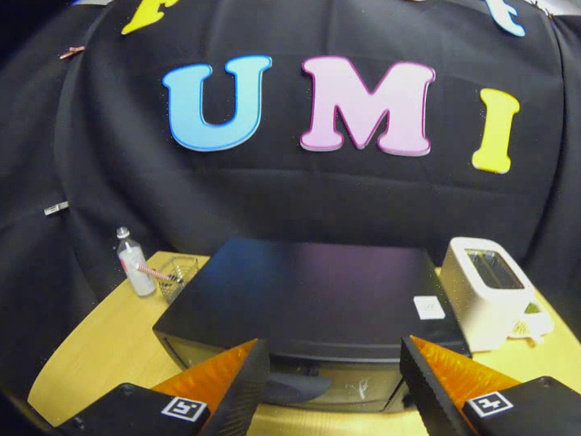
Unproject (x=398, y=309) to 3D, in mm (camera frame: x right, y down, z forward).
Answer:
(108, 106, 241)

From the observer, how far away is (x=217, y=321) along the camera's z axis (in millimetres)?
241

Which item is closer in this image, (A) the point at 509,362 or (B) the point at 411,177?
(A) the point at 509,362

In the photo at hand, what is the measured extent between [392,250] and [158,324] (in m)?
0.32

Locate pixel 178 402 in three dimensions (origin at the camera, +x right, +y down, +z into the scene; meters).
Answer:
(-0.044, 0.072, 0.066)

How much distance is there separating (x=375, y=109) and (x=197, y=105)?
1.628 ft

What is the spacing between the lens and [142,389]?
69 millimetres

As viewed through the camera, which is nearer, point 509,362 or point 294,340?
point 294,340

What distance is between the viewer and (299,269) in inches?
12.85

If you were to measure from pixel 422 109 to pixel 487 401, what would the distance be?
76.7 cm

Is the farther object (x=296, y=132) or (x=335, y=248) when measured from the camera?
(x=296, y=132)

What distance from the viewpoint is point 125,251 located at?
51.3cm

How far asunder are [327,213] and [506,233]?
65.1cm

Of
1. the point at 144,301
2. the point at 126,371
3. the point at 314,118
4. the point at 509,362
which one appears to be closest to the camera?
the point at 509,362

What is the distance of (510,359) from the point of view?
27.8 centimetres

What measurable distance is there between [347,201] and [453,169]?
34.0 centimetres

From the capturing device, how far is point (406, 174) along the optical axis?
69.3 cm

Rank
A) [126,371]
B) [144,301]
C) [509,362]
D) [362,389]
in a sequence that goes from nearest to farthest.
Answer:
1. [362,389]
2. [509,362]
3. [126,371]
4. [144,301]

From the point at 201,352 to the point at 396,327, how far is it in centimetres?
19.2

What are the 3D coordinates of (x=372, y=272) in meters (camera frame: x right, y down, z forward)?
(0.099, 0.076, 0.310)

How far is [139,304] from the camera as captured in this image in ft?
1.75

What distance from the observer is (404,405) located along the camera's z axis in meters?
0.22

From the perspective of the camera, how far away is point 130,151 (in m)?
0.71
